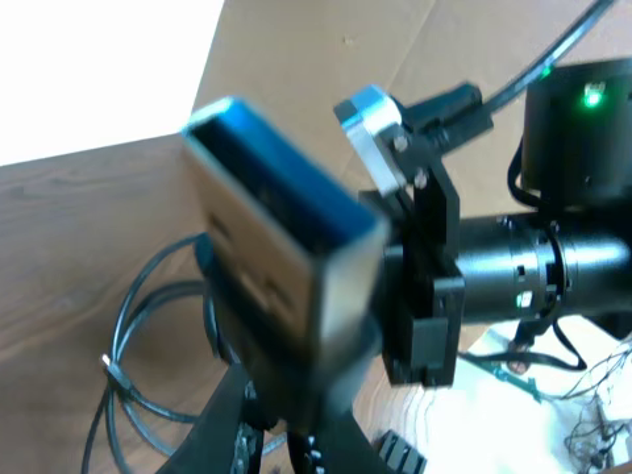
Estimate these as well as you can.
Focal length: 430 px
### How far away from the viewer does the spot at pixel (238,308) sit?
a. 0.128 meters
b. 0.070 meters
b

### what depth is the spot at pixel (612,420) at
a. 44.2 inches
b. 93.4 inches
b

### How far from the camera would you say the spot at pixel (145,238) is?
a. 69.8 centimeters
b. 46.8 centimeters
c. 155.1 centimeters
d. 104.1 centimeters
a

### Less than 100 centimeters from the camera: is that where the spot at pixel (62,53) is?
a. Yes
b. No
a

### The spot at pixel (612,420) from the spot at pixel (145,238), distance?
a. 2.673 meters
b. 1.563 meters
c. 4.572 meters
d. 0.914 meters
a

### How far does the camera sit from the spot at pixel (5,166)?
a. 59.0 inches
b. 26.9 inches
b

